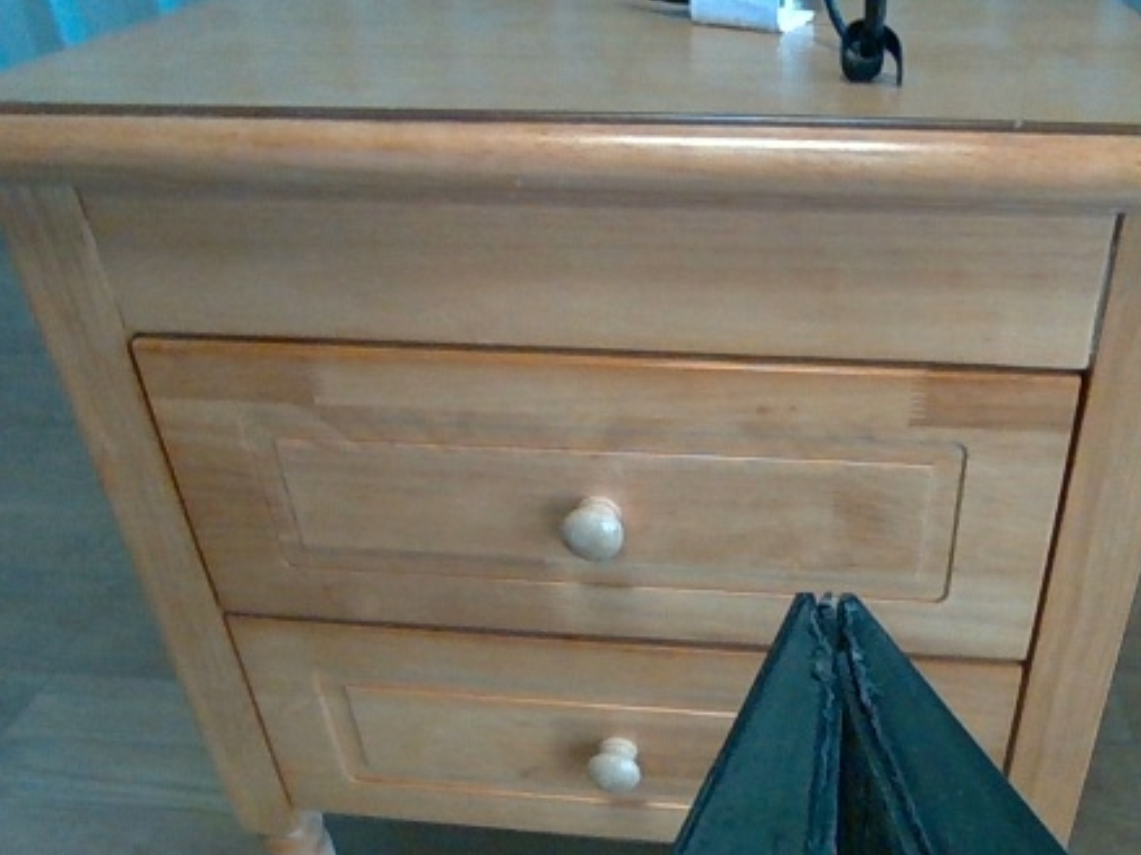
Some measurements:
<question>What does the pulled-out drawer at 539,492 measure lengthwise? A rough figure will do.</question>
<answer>It's 36 cm long.</answer>
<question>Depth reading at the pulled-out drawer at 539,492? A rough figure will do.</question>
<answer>About 43 cm.</answer>
